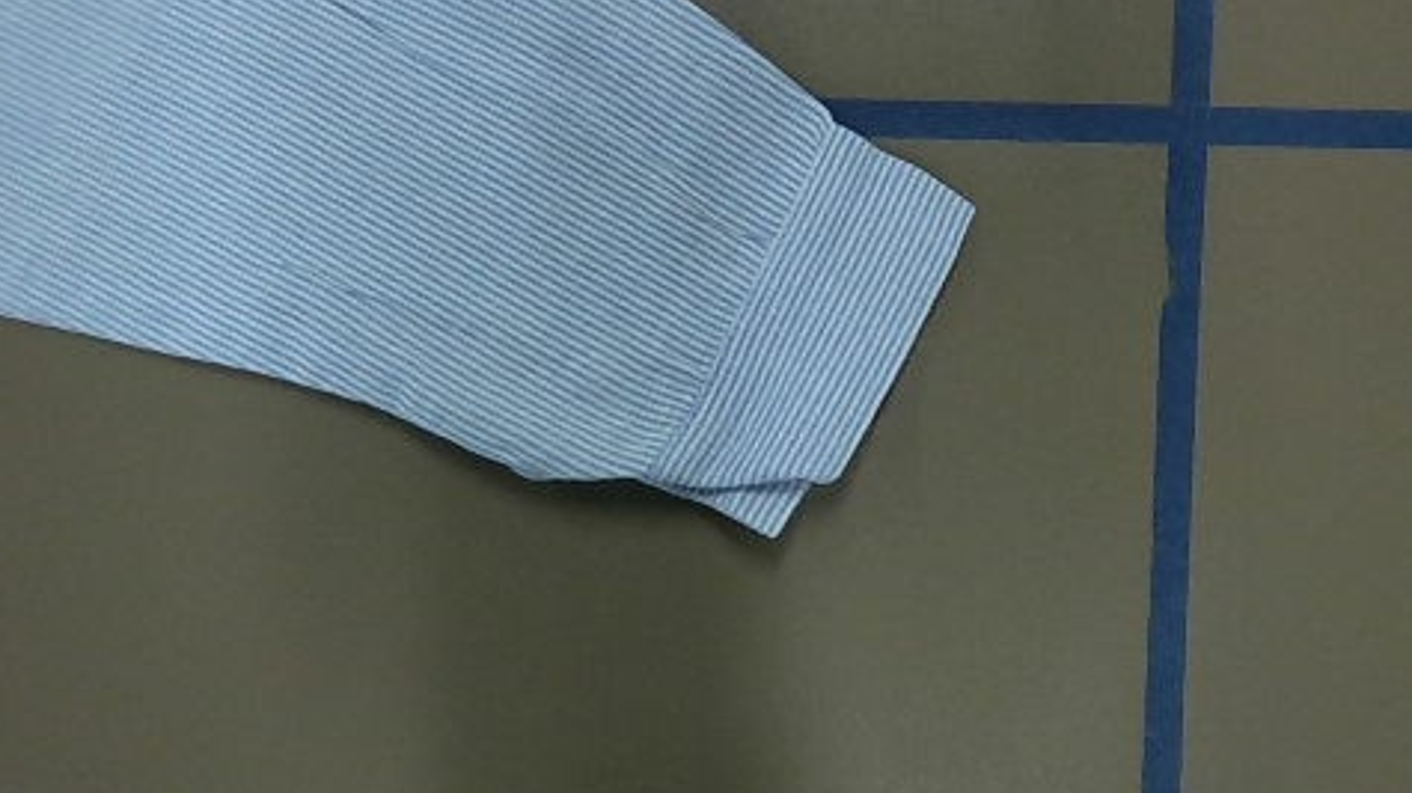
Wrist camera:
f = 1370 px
true length of the cuff:
10.2 centimetres
the cuff width across:
4.3 centimetres
the cuff depth (from camera):
35.7 centimetres
